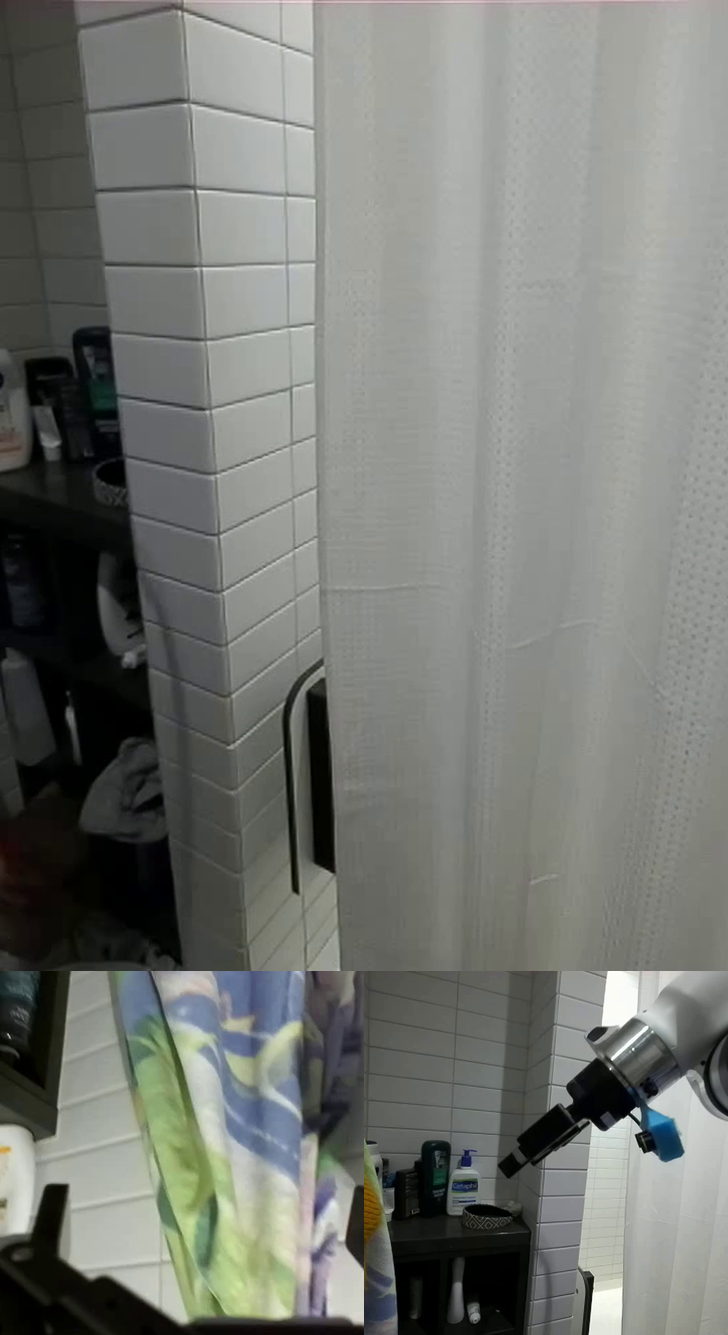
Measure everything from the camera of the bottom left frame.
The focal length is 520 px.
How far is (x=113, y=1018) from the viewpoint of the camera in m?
0.70

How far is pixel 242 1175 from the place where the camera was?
388mm

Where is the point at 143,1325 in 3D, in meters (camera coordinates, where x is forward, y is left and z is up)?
(0.086, 0.006, -0.028)

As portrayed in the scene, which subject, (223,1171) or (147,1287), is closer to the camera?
(223,1171)

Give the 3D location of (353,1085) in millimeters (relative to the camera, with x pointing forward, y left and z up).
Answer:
(451, -139, 56)

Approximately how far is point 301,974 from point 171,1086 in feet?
0.45

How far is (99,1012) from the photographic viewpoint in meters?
0.72

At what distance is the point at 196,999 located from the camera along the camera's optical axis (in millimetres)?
415

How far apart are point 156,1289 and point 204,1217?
0.18m

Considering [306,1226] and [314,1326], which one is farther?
[306,1226]

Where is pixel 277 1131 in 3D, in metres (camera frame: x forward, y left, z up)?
(0.395, -0.069, 0.016)

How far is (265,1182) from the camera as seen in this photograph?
38.6 centimetres

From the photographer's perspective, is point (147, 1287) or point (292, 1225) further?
point (147, 1287)

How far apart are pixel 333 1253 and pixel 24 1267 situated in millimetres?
339

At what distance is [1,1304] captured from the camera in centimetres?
10.8

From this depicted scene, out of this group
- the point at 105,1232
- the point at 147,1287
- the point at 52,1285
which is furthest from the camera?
the point at 105,1232

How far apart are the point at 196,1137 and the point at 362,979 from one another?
0.23 metres

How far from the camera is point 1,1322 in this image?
0.360ft

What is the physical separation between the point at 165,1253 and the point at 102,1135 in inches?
6.97

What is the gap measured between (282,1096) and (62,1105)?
1.203 feet

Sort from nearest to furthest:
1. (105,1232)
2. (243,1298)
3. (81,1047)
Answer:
(243,1298) < (105,1232) < (81,1047)

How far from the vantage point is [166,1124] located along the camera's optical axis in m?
0.42

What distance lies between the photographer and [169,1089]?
0.43 meters
